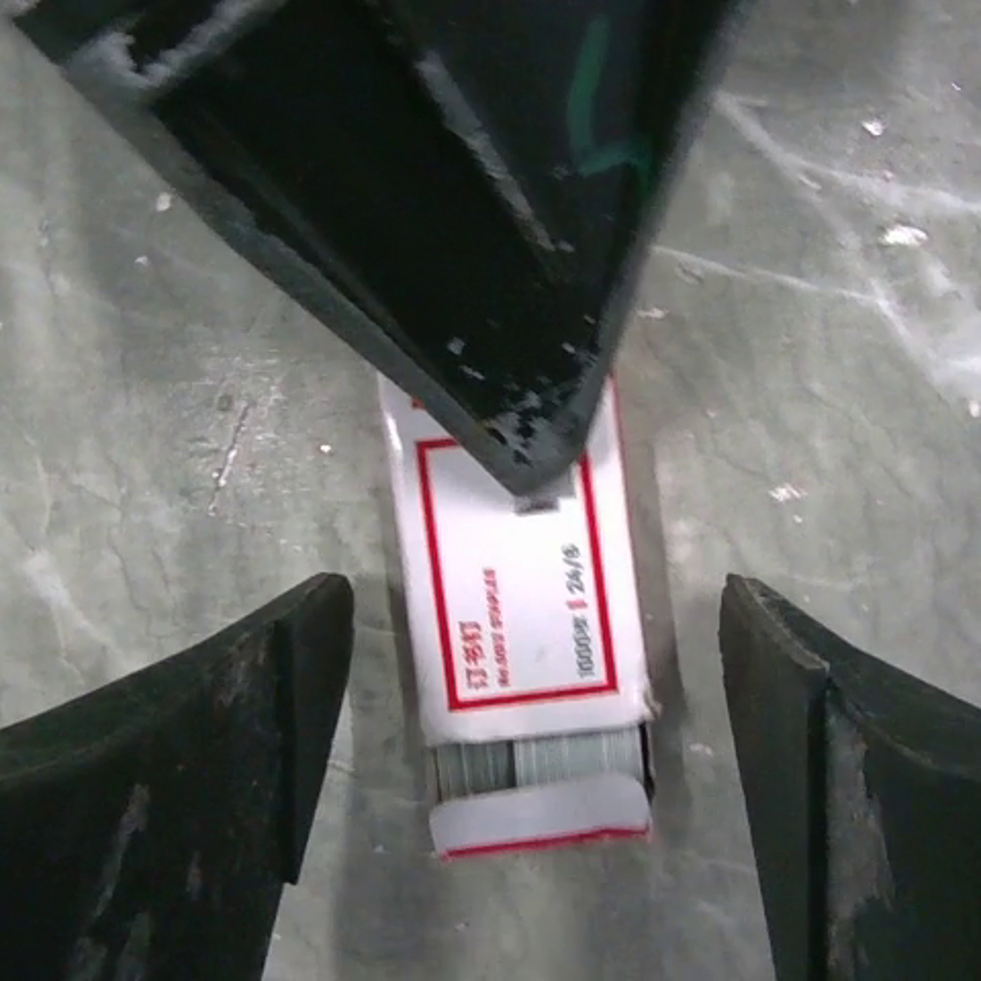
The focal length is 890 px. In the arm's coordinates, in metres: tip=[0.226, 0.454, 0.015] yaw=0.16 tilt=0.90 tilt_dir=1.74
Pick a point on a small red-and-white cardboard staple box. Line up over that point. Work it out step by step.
Small red-and-white cardboard staple box: pixel (528, 593)
Spot straight below the gripper: (533, 597)
Offset right in the image ≈ -0.001 m
Offset up in the image ≈ 0.002 m
Image right, in the arm's axes = (cos(yaw), sin(yaw)) = (cos(0.16), sin(0.16)) = (0.987, 0.159)
Image up, in the arm's axes = (-sin(yaw), cos(yaw)) = (-0.159, 0.987)
Move = offset right · image right + offset up · image up = -0.001 · (0.987, 0.159) + 0.002 · (-0.159, 0.987) = (-0.001, 0.002) m
New position = tip + move = (0.226, 0.454) + (-0.001, 0.002) = (0.225, 0.456) m
Length of the move = √((-0.001)² + 0.002²) = 0.002 m
Lined up already (within 0.02 m)? 0.002 < 0.02, so yes
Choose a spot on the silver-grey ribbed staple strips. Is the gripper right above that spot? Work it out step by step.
Silver-grey ribbed staple strips: pixel (544, 763)
Spot straight below the gripper: (533, 597)
Offset right in the image ≈ 0.002 m
Offset up in the image ≈ -0.026 m
Image right, in the arm's axes = (cos(yaw), sin(yaw)) = (cos(0.16), sin(0.16)) = (0.987, 0.159)
Image up, in the arm's axes = (-sin(yaw), cos(yaw)) = (-0.159, 0.987)
Move = offset right · image right + offset up · image up = 0.002 · (0.987, 0.159) + (-0.026) · (-0.159, 0.987) = (0.006, -0.025) m
New position = tip + move = (0.226, 0.454) + (0.006, -0.025) = (0.232, 0.429) m
Length of the move = √(0.006² + (-0.025)²) = 0.026 m
Lined up (within 0.02 m)? 0.026 ≥ 0.02, so no
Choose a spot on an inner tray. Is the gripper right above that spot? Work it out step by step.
Inner tray: pixel (540, 822)
Spot straight below the gripper: (533, 597)
Offset right in the image ≈ 0.001 m
Offset up in the image ≈ -0.035 m
Image right, in the arm's axes = (cos(yaw), sin(yaw)) = (cos(0.16), sin(0.16)) = (0.987, 0.159)
Image up, in the arm's axes = (-sin(yaw), cos(yaw)) = (-0.159, 0.987)
Move = offset right · image right + offset up · image up = 0.001 · (0.987, 0.159) + (-0.035) · (-0.159, 0.987) = (0.007, -0.034) m
New position = tip + move = (0.226, 0.454) + (0.007, -0.034) = (0.233, 0.420) m
Length of the move = √(0.007² + (-0.034)²) = 0.035 m
Lined up (within 0.02 m)? 0.035 ≥ 0.02, so no
